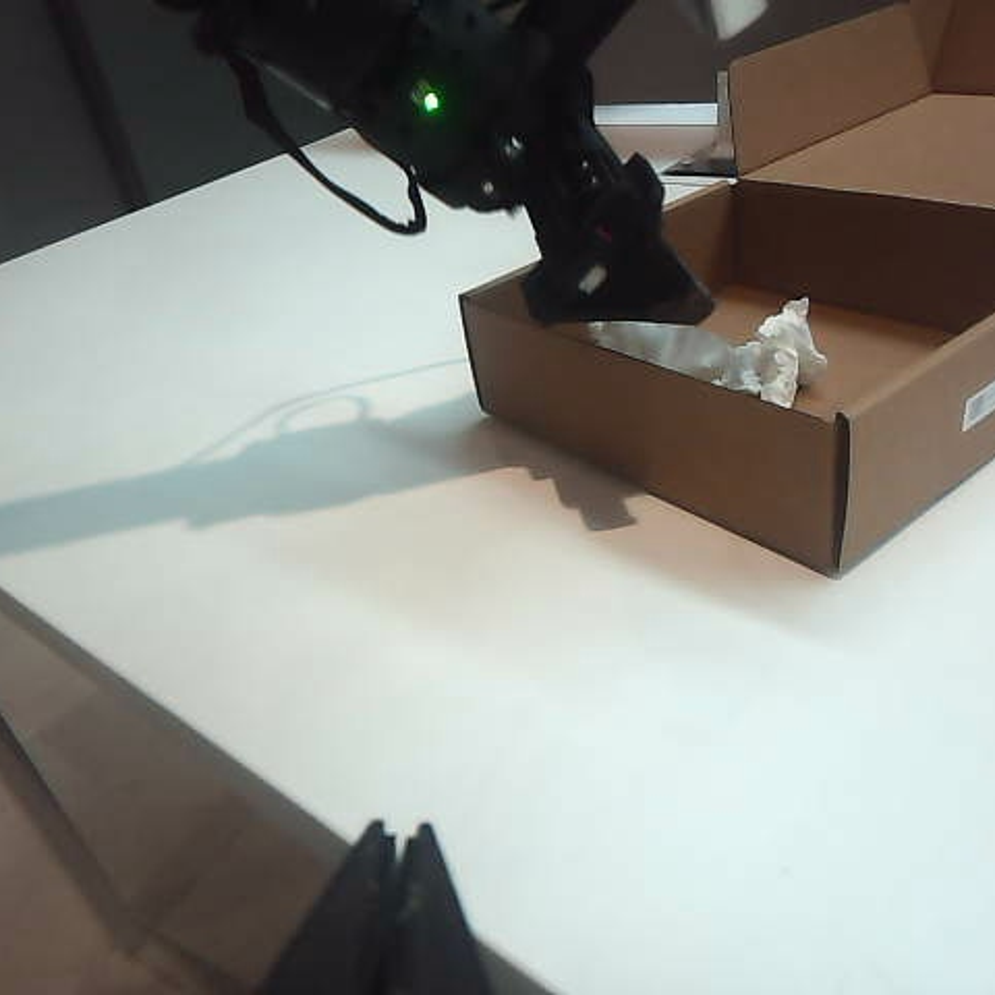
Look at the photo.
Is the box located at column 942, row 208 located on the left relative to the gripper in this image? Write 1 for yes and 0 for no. 0
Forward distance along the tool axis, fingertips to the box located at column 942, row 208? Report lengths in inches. Approximately 14.7 in.
